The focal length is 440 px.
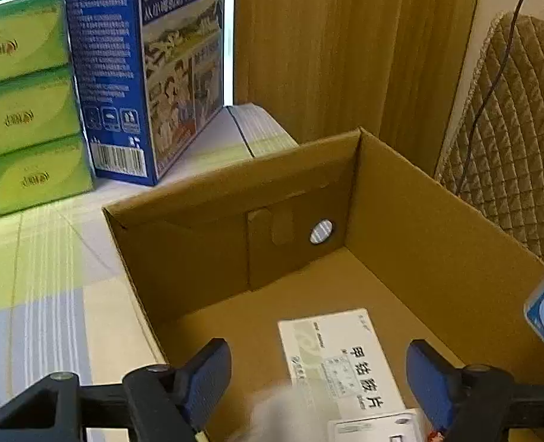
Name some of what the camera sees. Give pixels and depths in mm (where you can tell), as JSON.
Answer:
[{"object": "open cardboard box", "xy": [454, 243], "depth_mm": 301}, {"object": "white plug adapter", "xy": [278, 432]}, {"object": "blue milk carton box", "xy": [151, 51], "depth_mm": 428}]

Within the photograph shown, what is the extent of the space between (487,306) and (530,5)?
2.154 ft

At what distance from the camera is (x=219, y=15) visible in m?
0.569

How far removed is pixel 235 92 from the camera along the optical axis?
66.0 cm

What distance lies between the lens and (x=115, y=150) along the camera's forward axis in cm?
48.7

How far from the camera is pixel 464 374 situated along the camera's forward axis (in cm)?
9.5

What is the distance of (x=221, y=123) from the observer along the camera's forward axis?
2.064ft

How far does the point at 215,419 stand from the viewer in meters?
0.294

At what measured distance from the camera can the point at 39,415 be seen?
80 millimetres

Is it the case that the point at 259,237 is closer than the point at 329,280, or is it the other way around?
the point at 259,237

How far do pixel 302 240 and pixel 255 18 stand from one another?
0.376 metres

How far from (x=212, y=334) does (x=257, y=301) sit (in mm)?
51

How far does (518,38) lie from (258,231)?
0.612 meters

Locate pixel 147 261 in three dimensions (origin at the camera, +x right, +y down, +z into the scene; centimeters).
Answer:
(-9.0, 2.8, 31.0)

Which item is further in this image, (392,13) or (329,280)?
(392,13)

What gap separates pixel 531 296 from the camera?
175 mm

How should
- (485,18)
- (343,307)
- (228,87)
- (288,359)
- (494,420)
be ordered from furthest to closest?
1. (485,18)
2. (228,87)
3. (343,307)
4. (288,359)
5. (494,420)

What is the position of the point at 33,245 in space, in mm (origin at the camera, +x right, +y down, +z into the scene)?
(-258, 24, 430)
